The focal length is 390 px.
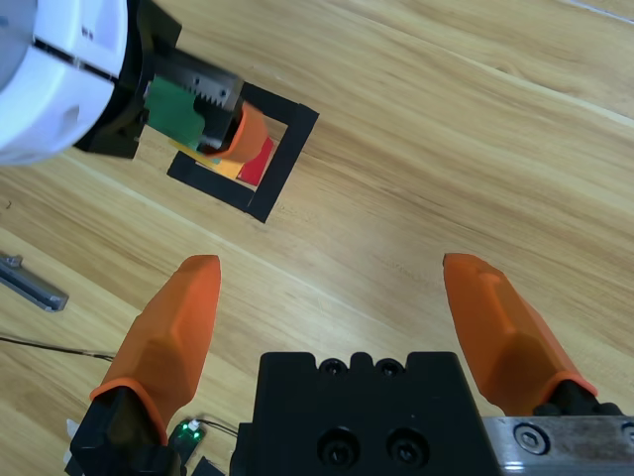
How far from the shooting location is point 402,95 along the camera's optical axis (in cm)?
31.2

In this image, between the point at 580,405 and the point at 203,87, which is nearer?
the point at 580,405

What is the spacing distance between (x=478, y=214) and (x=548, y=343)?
22.2cm

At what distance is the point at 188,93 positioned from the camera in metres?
0.169

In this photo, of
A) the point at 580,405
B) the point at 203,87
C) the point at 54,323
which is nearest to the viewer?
the point at 580,405

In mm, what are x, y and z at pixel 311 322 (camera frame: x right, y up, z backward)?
(-4, -62, -318)

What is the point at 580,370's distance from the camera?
28.3cm

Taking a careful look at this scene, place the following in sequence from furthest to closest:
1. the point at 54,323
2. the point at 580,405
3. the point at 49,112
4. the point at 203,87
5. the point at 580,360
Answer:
the point at 54,323
the point at 580,360
the point at 203,87
the point at 49,112
the point at 580,405

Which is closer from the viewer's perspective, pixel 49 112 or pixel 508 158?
pixel 49 112

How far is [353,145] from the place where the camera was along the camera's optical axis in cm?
31.7

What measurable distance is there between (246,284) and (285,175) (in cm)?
9.8

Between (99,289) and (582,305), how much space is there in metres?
0.401

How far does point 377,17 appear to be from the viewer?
31.8 cm

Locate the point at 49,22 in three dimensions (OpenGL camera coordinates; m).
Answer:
(-0.069, 0.057, -0.099)

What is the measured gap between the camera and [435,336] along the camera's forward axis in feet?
0.988

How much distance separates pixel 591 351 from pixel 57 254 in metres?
0.457

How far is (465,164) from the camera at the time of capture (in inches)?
11.88

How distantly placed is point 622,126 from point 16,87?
1.177 ft

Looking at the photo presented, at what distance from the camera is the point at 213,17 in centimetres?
34.3

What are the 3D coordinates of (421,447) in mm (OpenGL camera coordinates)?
(18, -35, -66)

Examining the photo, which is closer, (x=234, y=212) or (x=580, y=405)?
(x=580, y=405)

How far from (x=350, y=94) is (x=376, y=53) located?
0.040 meters

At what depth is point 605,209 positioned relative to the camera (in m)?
0.284
